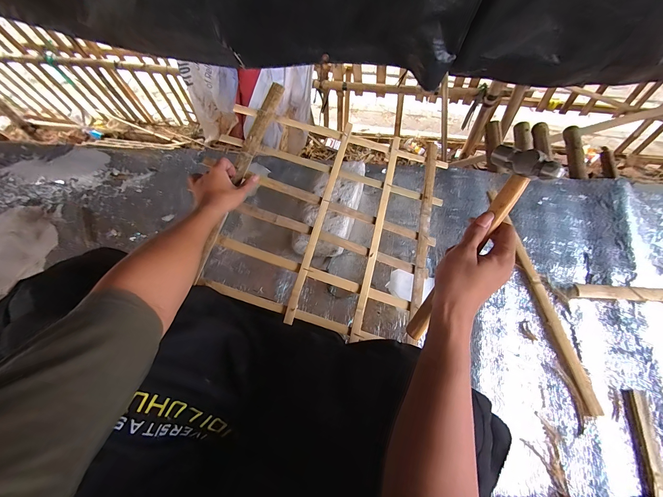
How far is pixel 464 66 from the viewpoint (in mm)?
937

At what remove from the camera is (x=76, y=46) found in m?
1.35

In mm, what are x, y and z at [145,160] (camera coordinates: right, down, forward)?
(-539, -254, 833)

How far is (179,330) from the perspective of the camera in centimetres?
37.5

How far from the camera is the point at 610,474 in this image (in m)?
0.48

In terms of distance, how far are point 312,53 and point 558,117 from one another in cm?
107.9

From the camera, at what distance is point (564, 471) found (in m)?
0.49

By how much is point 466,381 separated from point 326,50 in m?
1.14

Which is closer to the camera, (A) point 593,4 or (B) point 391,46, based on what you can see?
(A) point 593,4

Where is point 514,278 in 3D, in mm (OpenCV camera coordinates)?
(402, 66, 633)

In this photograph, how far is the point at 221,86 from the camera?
1215 mm

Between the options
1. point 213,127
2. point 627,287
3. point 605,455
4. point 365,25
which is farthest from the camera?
point 213,127

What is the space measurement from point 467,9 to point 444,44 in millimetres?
100

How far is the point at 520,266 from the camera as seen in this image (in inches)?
25.12

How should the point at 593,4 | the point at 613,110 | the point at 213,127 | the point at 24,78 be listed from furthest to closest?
the point at 24,78, the point at 213,127, the point at 613,110, the point at 593,4

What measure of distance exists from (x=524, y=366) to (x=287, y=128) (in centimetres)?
135.0

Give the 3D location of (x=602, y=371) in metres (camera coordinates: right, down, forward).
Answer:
(0.518, 0.236, 0.550)

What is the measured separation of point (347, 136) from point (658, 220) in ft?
2.60

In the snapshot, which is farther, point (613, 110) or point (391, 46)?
point (613, 110)

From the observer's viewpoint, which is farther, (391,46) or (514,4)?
(391,46)

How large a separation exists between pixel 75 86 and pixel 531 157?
91.06 inches

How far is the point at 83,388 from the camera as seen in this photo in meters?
0.21

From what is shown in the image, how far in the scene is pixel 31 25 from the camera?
3.976 ft
